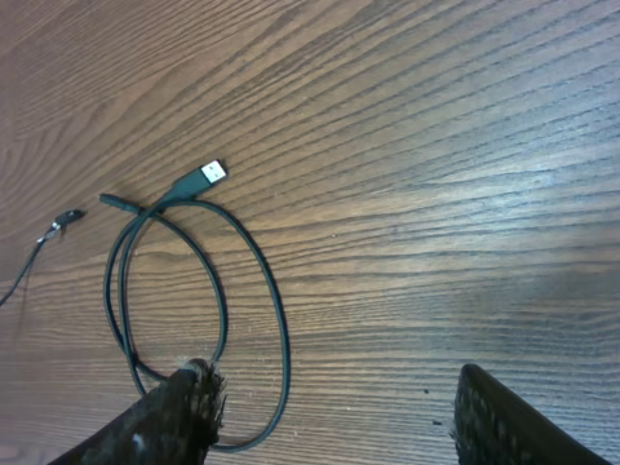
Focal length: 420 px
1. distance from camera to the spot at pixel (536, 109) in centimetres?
18.3 cm.
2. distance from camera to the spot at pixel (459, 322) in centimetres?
20.4 cm.
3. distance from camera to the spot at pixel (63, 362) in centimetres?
38.3 cm.
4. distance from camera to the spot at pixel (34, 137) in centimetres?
39.6 cm.
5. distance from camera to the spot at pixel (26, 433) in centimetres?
41.9 cm.
